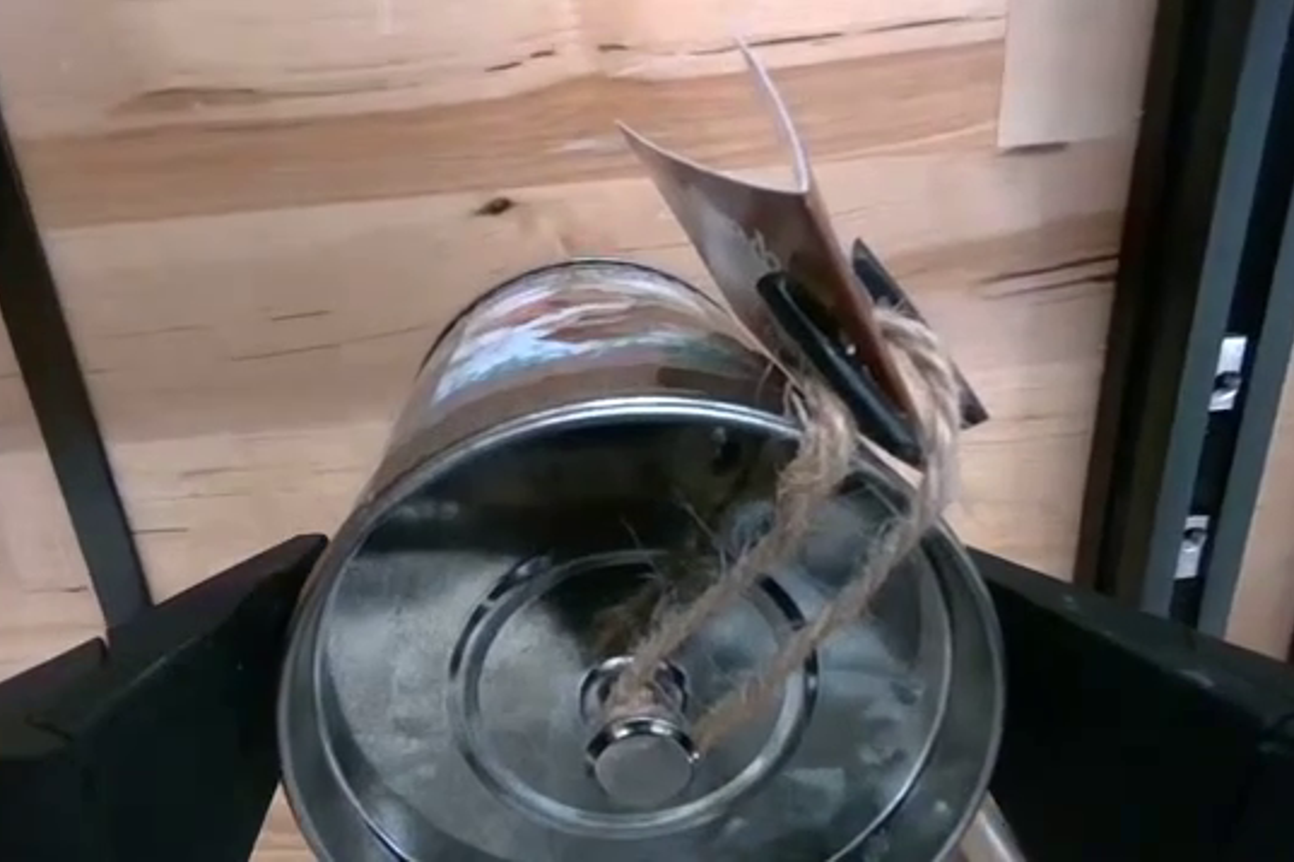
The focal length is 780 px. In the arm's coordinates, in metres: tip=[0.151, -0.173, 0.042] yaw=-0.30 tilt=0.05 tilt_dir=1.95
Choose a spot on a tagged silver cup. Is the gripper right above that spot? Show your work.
Tagged silver cup: at (642, 595)
Spot straight below the gripper: (635, 565)
Error right in the picture: about -0.001 m
Error up in the picture: about 0.009 m (measured parallel to the ground, though from here the point appears below the landing spot)
Picture right, in the arm's axes = (cos(yaw), sin(yaw)) = (cos(-0.30), sin(-0.30)) = (0.955, -0.296)
Picture up, in the arm's axes = (-sin(yaw), cos(yaw)) = (0.296, 0.955)
Move = error right * picture right + error up * picture up = -0.001 * (0.955, -0.296) + 0.009 * (0.296, 0.955) = (0.002, 0.009) m
Target = tip + move = (0.151, -0.173) + (0.002, 0.009) = (0.153, -0.164) m
Length of the move = sqrt(0.002^2 + 0.009^2) = 0.009 m
Lined up (within 0.02 m)? 0.009 < 0.02, so yes
